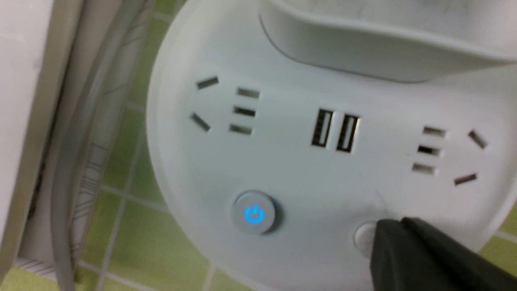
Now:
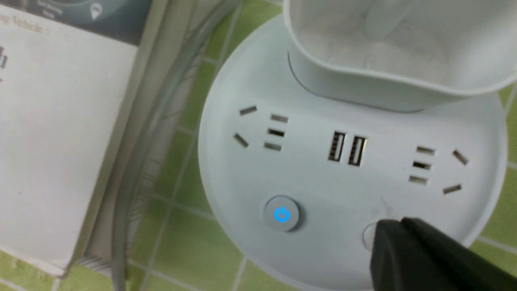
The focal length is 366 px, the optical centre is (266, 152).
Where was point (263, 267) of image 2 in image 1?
[234, 276]
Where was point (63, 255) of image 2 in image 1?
out of view
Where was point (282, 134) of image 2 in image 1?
[253, 113]
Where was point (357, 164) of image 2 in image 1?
[347, 150]
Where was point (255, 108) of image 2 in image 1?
[216, 80]
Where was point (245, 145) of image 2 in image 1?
[206, 128]
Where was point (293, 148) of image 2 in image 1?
[267, 131]
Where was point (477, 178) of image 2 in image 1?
[497, 165]
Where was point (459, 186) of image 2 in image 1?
[475, 176]
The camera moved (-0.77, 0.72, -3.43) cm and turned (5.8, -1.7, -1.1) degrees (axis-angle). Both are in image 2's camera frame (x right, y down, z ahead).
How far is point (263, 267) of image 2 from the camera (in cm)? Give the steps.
Match in image 1: (234, 276)
Lens distortion: small
Without the rotation = (234, 276) rotated by (-5.8, 1.7, 1.1) degrees = (241, 318)
Shift in y = 318 - 267 = 51 px
Pixels from centre = 318 - 152 = 166 px
Depth = (focal length * move down - pixels from centre * move ahead) / shift = (366 * 0.72 - 166 * (-3.43)) / 51 = (263.52 - (-569.38)) / 51 = 832.9 / 51 = 16.3 cm
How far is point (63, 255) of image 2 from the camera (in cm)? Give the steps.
Match in image 1: out of view, so can't triangulate
Estimated depth: about 16.0 cm
